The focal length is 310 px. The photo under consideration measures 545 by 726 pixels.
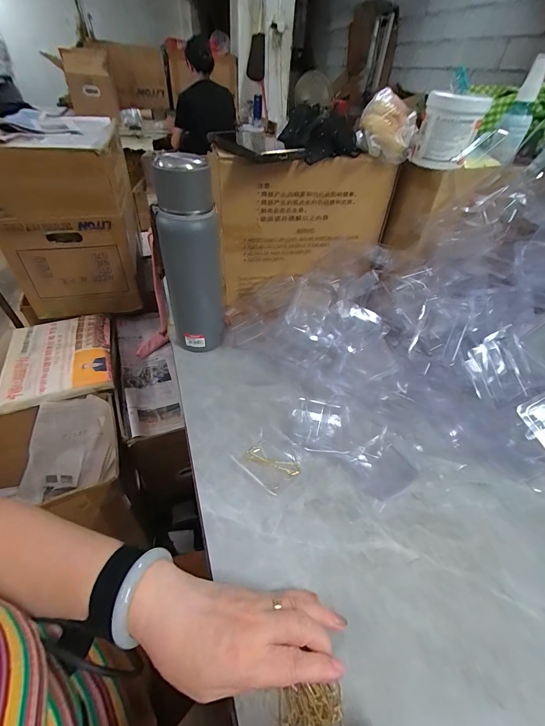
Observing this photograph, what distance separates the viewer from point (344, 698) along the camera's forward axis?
0.245 metres

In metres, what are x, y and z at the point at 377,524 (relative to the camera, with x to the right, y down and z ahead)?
(0.117, 0.180, 0.343)

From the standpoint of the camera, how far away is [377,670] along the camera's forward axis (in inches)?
10.18

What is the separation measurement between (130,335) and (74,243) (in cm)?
33.4

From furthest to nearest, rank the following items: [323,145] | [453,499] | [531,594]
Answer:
[323,145] > [453,499] > [531,594]

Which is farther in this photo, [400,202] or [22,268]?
[22,268]

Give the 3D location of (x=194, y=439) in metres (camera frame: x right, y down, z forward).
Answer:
(-0.103, 0.101, 0.405)

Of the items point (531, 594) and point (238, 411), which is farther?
point (238, 411)

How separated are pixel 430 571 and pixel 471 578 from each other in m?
0.040

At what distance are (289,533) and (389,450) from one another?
0.173m

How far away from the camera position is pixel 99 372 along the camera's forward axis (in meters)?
0.879

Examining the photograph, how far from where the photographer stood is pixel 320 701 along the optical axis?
0.238 metres

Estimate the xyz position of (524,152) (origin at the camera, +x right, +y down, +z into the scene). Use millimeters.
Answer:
(388, -323, 475)

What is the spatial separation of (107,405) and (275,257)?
0.677m

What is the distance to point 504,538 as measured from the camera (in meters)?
0.339

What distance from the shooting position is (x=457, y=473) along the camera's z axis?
39.4 cm

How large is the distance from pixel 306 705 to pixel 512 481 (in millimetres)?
334

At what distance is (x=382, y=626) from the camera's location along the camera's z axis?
10.99 inches

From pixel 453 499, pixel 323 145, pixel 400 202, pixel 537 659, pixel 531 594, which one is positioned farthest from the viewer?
pixel 400 202

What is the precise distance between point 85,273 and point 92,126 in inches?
22.83

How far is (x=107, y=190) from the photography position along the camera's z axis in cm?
82.5

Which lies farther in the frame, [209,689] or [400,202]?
[400,202]

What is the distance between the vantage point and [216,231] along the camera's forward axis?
41.1 centimetres
